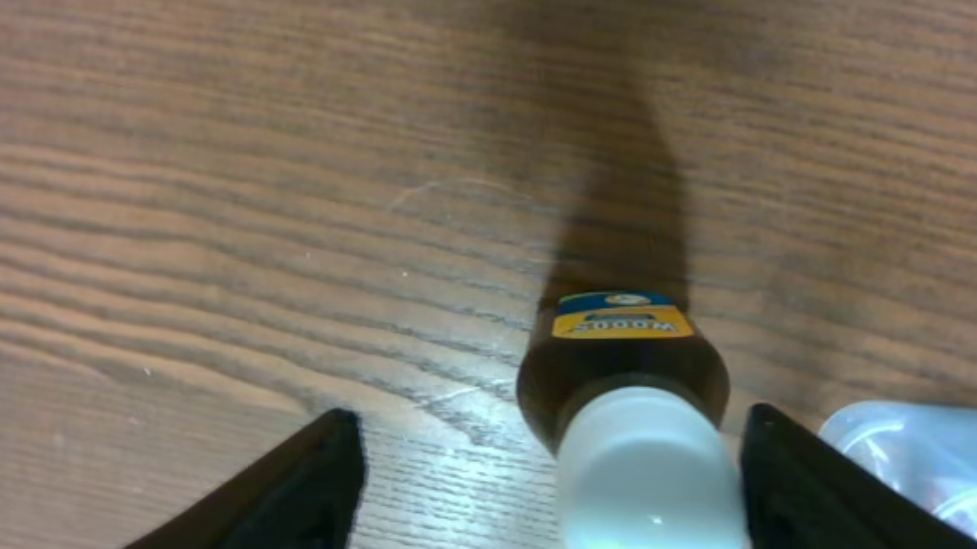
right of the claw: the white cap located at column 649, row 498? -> Yep
